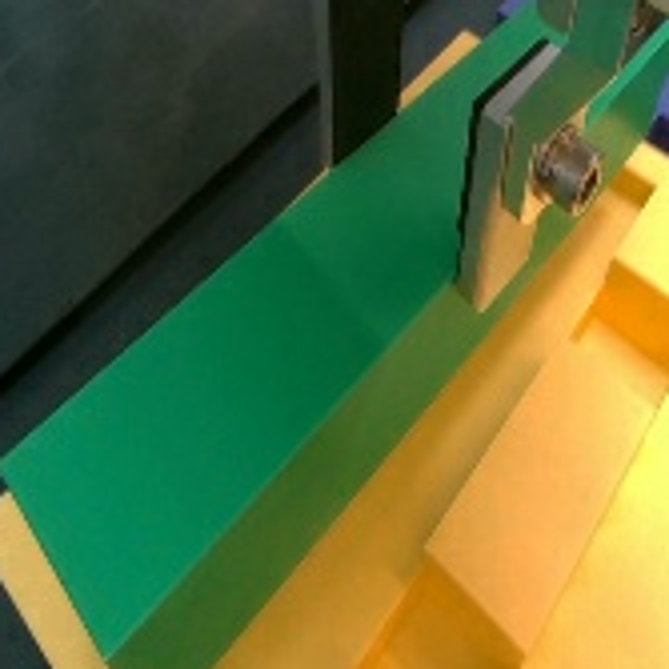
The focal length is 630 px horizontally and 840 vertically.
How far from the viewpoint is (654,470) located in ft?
0.594

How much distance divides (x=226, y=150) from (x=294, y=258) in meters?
0.186

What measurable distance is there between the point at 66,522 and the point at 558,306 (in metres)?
0.163

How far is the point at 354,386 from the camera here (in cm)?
12.3

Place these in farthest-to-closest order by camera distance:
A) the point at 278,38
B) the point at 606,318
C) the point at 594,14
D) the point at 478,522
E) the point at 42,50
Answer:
1. the point at 278,38
2. the point at 42,50
3. the point at 606,318
4. the point at 478,522
5. the point at 594,14

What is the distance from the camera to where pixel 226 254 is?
11.63 inches

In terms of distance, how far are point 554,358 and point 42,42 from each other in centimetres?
22.8

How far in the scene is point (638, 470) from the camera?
18.1 centimetres

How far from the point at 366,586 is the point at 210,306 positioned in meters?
0.080

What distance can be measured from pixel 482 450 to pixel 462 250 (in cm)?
7.8

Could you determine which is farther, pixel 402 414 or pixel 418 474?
pixel 418 474

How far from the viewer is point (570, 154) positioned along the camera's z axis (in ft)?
0.333

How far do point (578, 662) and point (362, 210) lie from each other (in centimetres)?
10.4

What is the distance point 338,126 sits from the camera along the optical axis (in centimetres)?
14.4

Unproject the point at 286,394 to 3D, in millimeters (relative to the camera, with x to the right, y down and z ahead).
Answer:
(-9, 9, 122)

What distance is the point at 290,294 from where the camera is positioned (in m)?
0.132

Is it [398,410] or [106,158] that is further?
[106,158]

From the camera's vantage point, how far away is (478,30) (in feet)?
1.182

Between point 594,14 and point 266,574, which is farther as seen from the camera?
point 266,574

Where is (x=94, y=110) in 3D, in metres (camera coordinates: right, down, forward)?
(-0.104, -0.073, 0.280)

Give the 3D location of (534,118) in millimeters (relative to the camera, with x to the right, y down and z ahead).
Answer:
(34, -27, 103)

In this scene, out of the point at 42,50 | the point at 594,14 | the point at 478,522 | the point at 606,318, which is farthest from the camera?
the point at 42,50

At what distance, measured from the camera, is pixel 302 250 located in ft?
0.451
